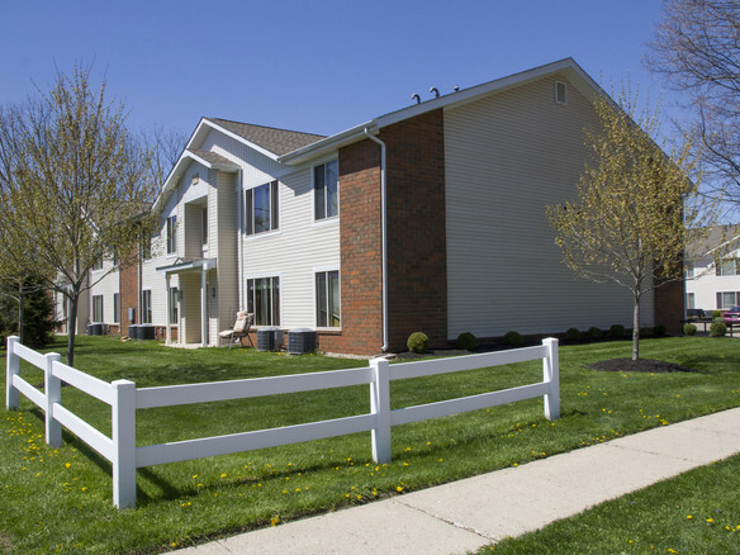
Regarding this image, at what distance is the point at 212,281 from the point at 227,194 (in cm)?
312

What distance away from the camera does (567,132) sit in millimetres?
19066

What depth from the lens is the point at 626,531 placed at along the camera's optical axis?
13.3ft

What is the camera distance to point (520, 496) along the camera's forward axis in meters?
4.92

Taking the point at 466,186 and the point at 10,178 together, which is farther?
the point at 466,186

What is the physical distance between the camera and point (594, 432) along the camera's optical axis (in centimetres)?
697

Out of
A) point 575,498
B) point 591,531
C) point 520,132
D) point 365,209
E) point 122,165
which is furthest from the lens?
point 520,132

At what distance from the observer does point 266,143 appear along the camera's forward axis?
19553mm

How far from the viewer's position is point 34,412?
29.0 ft

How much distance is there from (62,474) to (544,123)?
16.4 meters

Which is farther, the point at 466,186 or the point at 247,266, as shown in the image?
the point at 247,266

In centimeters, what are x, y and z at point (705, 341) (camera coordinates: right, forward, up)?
(957, 1782, -183)

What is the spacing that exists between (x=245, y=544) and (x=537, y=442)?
3588mm

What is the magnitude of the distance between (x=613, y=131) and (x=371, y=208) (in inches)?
219

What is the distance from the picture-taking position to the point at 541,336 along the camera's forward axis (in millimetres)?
17959

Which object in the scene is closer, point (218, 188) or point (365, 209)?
point (365, 209)

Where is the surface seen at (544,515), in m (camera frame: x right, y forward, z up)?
(1.25, 4.49, -1.71)

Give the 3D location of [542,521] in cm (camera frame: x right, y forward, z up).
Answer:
(121, 436, -170)

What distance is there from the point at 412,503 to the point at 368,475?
706 millimetres

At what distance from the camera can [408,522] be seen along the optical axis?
172 inches

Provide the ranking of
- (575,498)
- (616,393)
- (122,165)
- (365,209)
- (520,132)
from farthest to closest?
(520,132), (365,209), (122,165), (616,393), (575,498)

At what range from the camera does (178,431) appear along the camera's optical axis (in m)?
7.68

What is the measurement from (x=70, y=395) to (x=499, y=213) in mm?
11566
